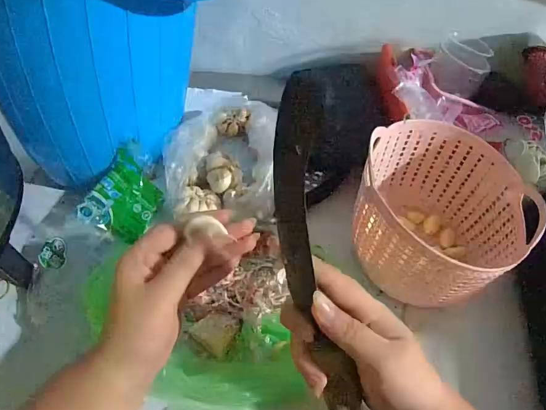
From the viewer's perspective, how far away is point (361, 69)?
50.7 centimetres

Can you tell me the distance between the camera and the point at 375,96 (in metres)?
0.483

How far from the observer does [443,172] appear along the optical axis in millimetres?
425

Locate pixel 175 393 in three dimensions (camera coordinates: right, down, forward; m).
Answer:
(-0.093, 0.167, 0.308)

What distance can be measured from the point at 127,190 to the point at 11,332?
20.1 cm

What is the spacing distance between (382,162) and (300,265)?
0.735ft

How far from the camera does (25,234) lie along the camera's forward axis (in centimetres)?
39.5

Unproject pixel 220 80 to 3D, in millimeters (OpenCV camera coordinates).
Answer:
(-90, -214, 620)

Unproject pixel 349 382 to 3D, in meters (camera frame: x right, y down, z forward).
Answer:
(0.055, 0.126, 0.246)

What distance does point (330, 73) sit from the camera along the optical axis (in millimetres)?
524

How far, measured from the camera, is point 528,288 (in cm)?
37.4

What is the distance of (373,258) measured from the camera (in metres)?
0.356

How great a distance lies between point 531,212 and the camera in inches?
12.77

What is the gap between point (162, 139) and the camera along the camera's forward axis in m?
0.422
